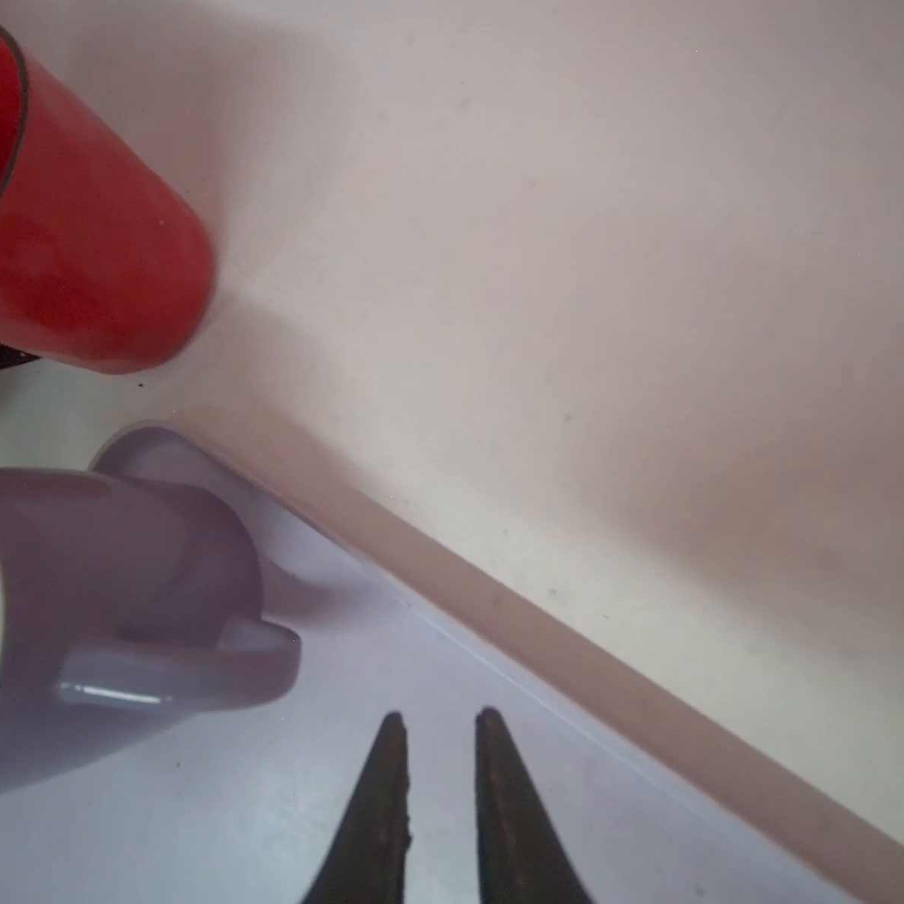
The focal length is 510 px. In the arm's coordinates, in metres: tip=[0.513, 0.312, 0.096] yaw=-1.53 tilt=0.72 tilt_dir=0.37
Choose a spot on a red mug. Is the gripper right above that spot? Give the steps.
Red mug: at (2, 224)
Going straight down, the gripper lands at: (490, 665)
Gap right in the image ≈ -0.124 m
Gap up in the image ≈ 0.120 m
Image right, in the arm's axes = (cos(yaw), sin(yaw)) = (cos(-1.53), sin(-1.53)) = (0.041, -0.999)
Image up, in the arm's axes = (-sin(yaw), cos(yaw)) = (0.999, 0.041)
Move = gap right · image right + gap up · image up = -0.124 · (0.041, -0.999) + 0.120 · (0.999, 0.041) = (0.115, 0.129) m
Target = tip + move = (0.513, 0.312) + (0.115, 0.129) = (0.628, 0.441) m
Length of the move = √(0.115² + 0.129²) = 0.173 m
Lined up (within 0.02 m)? 0.173 ≥ 0.02, so no
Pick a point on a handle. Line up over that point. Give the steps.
Handle: at (112, 673)
Going straight down, the gripper lands at: (490, 665)
Gap right in the image ≈ -0.083 m
Gap up in the image ≈ 0.006 m
Image right, in the arm's axes = (cos(yaw), sin(yaw)) = (cos(-1.53), sin(-1.53)) = (0.041, -0.999)
Image up, in the arm's axes = (-sin(yaw), cos(yaw)) = (0.999, 0.041)
Move = gap right · image right + gap up · image up = -0.083 · (0.041, -0.999) + 0.006 · (0.999, 0.041) = (0.003, 0.083) m
Target = tip + move = (0.513, 0.312) + (0.003, 0.083) = (0.516, 0.395) m
Length of the move = √(0.003² + 0.083²) = 0.083 m
Lined up to begin with (within 0.02 m)? 0.083 ≥ 0.02, so no
